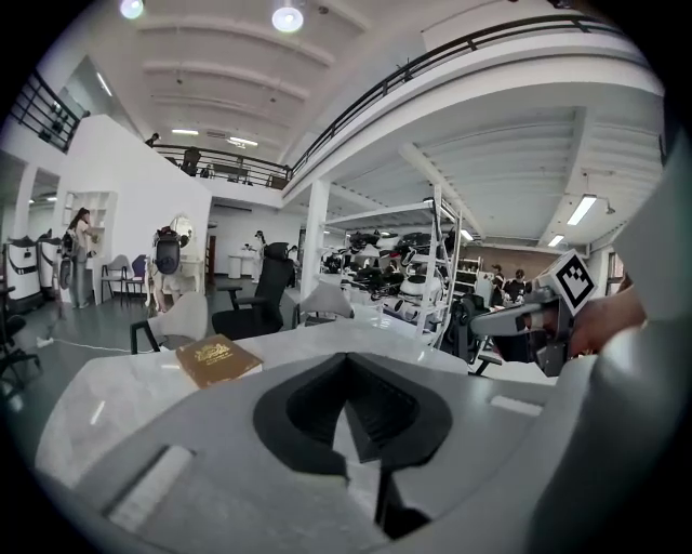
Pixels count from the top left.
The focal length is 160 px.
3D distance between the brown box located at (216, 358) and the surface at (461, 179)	11ft
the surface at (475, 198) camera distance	8ft
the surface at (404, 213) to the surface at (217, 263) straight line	18ft
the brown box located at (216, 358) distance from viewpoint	1ft
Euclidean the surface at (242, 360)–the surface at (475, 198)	13ft
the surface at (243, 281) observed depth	15ft
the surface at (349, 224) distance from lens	8ft
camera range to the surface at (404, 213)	5ft
